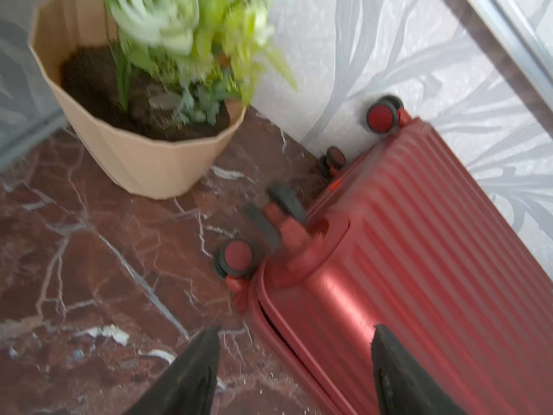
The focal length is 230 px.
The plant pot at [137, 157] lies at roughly 25 centimeters from the camera.
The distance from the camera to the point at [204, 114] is 31 centimeters.
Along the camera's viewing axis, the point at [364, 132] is 52 centimeters out.
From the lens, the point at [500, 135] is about 41 centimeters away.
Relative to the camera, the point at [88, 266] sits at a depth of 33 centimeters.
